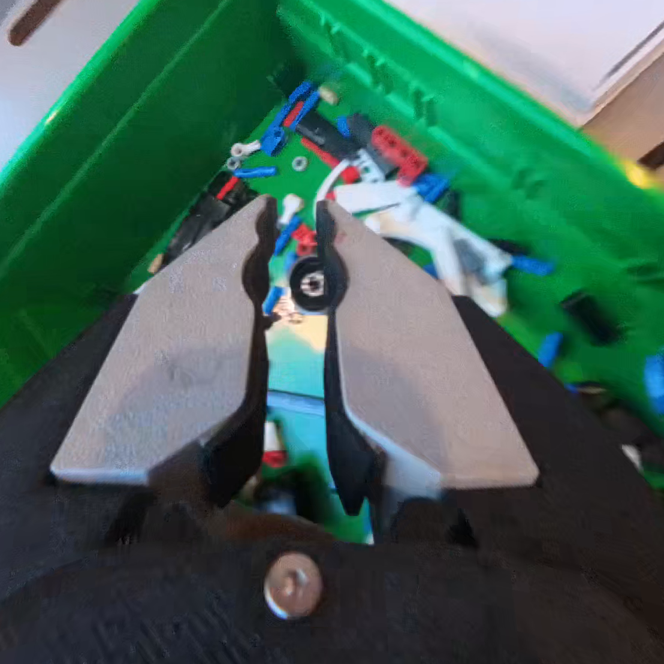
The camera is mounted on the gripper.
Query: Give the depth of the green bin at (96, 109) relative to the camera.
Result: 17.6 centimetres
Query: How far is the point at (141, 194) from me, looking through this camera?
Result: 22.9 centimetres
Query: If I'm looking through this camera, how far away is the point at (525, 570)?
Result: 5.9 centimetres
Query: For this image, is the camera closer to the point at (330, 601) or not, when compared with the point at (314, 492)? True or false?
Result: true
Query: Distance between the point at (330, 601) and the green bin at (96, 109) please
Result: 19.4 centimetres
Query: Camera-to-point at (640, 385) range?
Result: 22.0 centimetres
